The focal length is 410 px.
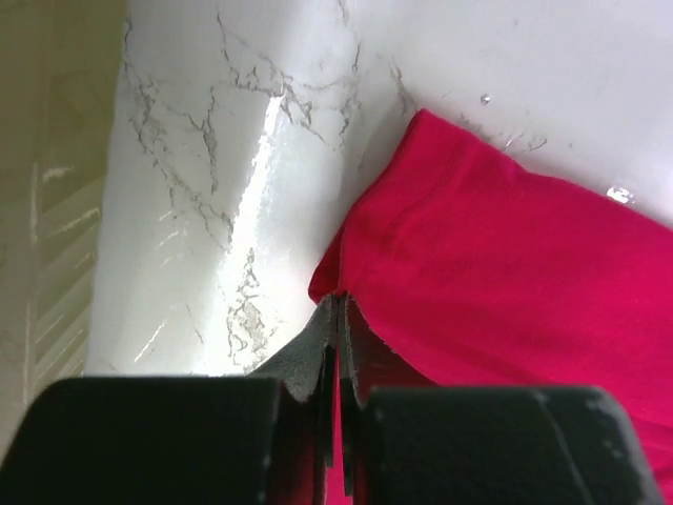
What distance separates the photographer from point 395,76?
0.453 feet

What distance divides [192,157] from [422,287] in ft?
0.326

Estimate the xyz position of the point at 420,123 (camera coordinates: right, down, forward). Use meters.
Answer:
(0.026, -0.044, 0.139)

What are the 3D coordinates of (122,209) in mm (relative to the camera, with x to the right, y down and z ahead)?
(-87, -17, 161)

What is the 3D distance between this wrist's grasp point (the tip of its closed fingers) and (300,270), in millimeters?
30

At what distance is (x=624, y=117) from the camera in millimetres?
142

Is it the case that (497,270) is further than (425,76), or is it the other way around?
(497,270)

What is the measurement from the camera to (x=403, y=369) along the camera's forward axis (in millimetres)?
84

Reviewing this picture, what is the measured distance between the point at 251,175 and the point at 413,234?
2.52 inches

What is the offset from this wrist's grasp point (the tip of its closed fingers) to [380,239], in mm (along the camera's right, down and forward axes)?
(16, -24, 4)

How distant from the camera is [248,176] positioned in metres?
0.154

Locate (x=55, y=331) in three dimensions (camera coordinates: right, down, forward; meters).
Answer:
(-0.108, 0.029, 0.154)

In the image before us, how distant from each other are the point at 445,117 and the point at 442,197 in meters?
0.028

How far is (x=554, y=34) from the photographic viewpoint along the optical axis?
0.131 meters

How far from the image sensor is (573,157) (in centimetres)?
14.9

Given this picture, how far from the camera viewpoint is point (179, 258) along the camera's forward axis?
171 millimetres

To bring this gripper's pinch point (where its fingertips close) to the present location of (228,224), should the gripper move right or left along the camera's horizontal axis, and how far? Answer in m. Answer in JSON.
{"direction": "left", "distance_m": 0.043}

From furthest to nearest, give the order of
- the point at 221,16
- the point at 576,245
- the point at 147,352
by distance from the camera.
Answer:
the point at 147,352 → the point at 576,245 → the point at 221,16

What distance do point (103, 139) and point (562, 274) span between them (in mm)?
177

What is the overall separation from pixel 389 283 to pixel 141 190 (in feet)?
0.335

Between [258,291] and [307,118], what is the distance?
0.076 metres

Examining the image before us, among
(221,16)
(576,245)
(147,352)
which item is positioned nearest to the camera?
(221,16)

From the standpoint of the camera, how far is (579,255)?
0.153 meters

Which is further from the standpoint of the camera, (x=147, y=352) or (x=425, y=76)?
(x=147, y=352)

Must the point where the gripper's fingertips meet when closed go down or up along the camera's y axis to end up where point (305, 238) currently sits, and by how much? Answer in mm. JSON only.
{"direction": "up", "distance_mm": 25}

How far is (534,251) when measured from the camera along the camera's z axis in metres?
0.154

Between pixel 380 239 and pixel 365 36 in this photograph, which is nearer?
pixel 365 36
